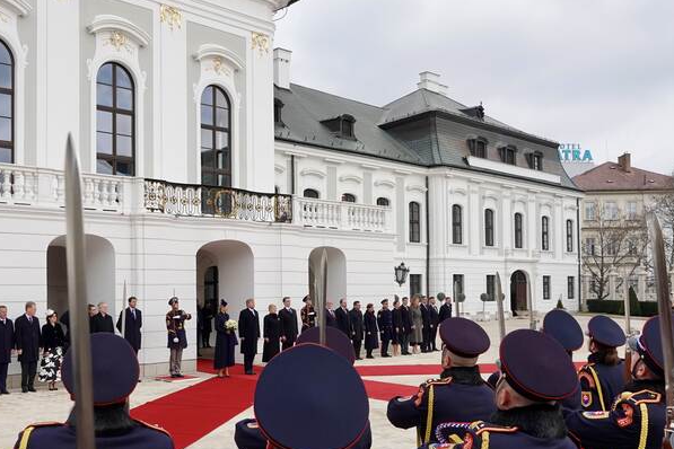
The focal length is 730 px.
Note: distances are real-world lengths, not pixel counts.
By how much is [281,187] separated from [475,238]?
12914 mm

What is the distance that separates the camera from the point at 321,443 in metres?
2.47

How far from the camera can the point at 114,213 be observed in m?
17.0

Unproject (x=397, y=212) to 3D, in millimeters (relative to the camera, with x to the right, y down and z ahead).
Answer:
(2933, -568, 35397)

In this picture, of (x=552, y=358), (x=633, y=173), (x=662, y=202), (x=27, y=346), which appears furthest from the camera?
(x=633, y=173)

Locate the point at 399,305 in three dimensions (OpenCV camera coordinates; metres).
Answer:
(1.96, 2.55, 23.13)

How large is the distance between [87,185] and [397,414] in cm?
1370

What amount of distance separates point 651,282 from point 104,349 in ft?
175

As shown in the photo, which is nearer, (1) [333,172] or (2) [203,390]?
(2) [203,390]

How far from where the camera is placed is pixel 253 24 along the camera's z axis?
885 inches

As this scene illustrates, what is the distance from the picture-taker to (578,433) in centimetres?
401

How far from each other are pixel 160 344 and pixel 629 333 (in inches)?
520

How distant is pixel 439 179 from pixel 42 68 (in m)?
22.6

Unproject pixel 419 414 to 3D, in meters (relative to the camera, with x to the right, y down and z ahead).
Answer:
(0.55, 1.26, 4.87)

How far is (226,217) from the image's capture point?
63.2 feet

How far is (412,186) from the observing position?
119ft

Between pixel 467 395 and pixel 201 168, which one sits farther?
pixel 201 168

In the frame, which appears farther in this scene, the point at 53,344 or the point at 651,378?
the point at 53,344

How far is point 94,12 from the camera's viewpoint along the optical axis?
62.4 ft

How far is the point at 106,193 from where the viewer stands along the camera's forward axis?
671 inches

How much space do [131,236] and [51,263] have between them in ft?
12.0

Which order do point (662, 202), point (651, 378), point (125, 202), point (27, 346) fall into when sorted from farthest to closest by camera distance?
point (662, 202)
point (125, 202)
point (27, 346)
point (651, 378)

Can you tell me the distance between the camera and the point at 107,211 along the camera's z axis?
16.9 meters
